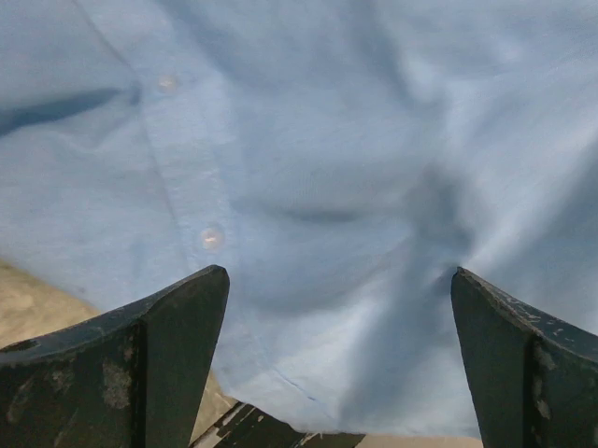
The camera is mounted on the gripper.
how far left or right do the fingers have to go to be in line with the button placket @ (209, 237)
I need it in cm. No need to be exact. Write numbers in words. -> Left: seven centimetres.
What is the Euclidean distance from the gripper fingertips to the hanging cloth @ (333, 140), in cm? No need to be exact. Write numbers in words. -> Eight centimetres.
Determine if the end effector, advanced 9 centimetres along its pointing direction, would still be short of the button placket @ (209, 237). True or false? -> False.
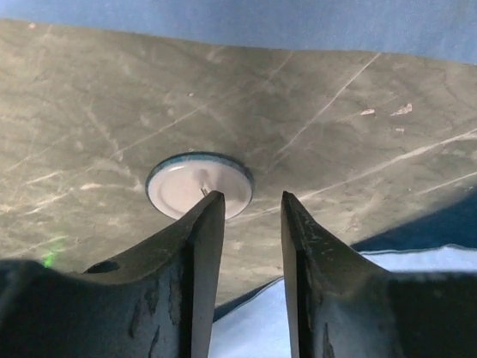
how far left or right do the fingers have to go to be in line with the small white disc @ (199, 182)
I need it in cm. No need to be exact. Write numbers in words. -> Left: two centimetres.
